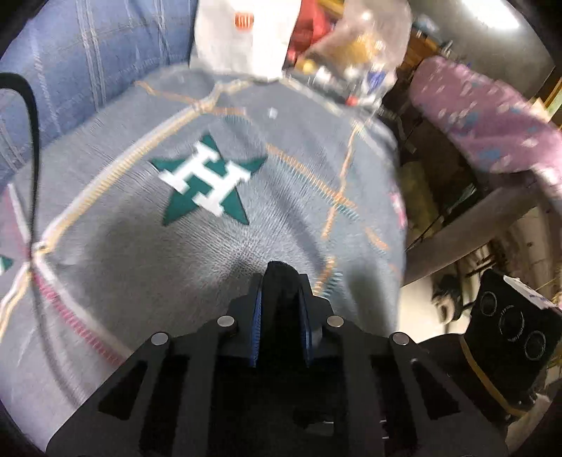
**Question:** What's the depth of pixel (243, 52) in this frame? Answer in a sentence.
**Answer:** I'd estimate 281 mm.

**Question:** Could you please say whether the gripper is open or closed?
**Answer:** It looks closed

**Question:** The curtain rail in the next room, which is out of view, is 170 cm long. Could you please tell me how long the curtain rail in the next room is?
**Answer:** 170 cm

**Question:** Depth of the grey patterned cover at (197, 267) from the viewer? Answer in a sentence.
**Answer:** The camera is 150 mm from the grey patterned cover at (197, 267).

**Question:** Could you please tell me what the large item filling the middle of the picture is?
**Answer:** A grey patterned fabric cover

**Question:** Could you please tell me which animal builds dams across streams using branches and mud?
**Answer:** Beavers build dams across streams using branches and mud.

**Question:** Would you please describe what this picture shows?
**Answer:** A black gripper is over a grey fabric cover decorated with a green star and a white letter H, with a blue checked fabric at the upper left and some bags and a pink patterned item in the background.

